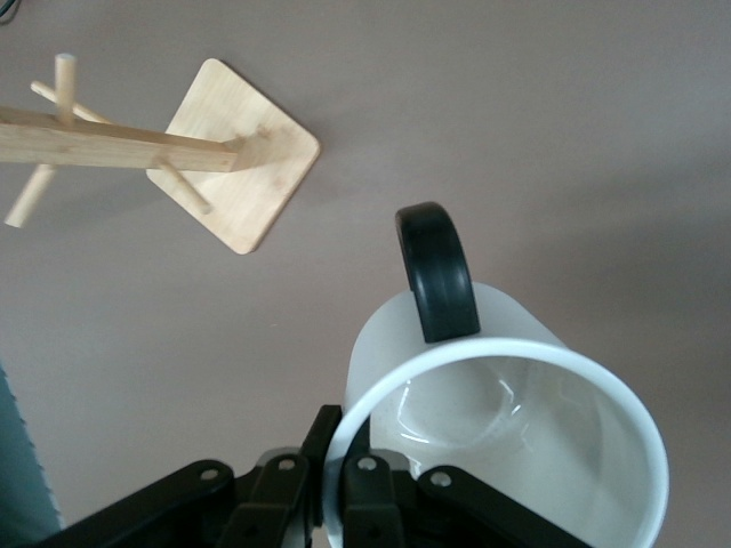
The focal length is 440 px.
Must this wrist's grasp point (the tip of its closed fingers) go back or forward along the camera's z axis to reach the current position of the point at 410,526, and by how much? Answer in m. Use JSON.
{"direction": "back", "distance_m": 0.056}

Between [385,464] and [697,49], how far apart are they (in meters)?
0.46

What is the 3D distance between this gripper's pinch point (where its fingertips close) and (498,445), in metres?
0.07

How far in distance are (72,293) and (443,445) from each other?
1.948 feet

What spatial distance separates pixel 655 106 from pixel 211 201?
0.46 m

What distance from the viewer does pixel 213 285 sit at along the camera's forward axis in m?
0.54

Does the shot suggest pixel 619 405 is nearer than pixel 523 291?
Yes

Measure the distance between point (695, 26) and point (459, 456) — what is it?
0.43 metres

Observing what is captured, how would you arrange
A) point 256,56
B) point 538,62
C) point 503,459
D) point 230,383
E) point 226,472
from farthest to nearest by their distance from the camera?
point 230,383, point 256,56, point 538,62, point 503,459, point 226,472

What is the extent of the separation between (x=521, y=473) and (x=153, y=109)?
0.54 m

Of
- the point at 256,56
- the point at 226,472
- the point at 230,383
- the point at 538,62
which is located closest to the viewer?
the point at 226,472

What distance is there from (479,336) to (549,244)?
1.207 feet

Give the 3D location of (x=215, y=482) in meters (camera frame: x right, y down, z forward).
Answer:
(-0.038, 0.050, 0.108)

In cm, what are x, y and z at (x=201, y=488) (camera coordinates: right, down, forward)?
(-4.0, 5.0, 10.6)

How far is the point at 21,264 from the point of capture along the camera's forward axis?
1.990 feet

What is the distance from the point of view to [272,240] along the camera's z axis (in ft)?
1.68

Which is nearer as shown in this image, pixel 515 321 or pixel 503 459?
pixel 515 321

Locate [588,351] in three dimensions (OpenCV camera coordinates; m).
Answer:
(0.228, 0.075, 0.457)

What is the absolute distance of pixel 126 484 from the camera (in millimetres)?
642

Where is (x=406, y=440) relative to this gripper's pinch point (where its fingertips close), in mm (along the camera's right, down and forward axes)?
(27, 9, 32)

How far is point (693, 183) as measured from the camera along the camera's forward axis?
40.6 cm

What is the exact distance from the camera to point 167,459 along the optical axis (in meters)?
0.61

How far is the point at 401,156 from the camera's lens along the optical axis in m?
0.46

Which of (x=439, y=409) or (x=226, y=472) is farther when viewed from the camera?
(x=439, y=409)

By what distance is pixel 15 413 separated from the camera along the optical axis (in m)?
0.67

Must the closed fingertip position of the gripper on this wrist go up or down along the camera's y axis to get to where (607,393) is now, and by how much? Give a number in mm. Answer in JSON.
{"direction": "up", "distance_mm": 31}

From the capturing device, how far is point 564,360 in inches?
4.45
